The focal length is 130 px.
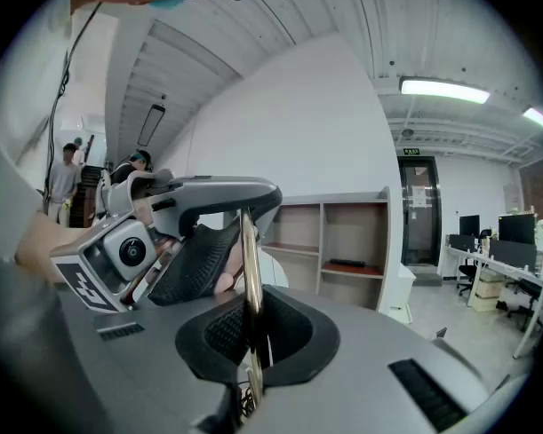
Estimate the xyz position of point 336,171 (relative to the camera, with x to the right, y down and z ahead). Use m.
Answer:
(0.345, -0.240, 0.655)

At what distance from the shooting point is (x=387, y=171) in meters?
0.512

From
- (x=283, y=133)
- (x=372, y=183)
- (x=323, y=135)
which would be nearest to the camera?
(x=372, y=183)

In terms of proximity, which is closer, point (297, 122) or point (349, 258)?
point (349, 258)

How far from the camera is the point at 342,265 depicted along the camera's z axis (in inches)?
22.22

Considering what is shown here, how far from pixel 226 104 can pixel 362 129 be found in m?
1.493

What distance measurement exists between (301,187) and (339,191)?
0.210 metres

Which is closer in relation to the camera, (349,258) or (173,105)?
(349,258)

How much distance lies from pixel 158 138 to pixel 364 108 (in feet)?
11.641

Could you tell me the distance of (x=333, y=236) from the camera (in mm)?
642

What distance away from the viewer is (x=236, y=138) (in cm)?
109.6

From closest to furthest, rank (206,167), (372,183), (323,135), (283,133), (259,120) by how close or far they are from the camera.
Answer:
(372,183) → (323,135) → (283,133) → (259,120) → (206,167)

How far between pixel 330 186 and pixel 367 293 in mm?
577

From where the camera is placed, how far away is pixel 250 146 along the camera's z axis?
0.997 m

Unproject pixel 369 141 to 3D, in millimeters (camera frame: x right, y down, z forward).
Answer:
(507, -390, 554)

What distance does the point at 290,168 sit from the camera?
31.67 inches

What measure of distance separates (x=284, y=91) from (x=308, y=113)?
14.10 inches

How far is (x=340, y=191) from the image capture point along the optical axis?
2.108 feet

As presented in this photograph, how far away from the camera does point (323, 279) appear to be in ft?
2.023

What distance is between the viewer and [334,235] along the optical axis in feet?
2.099

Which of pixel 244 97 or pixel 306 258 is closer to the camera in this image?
pixel 306 258

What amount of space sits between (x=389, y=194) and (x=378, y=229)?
19.1cm

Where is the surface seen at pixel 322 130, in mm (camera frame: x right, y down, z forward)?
(302, -510, 691)
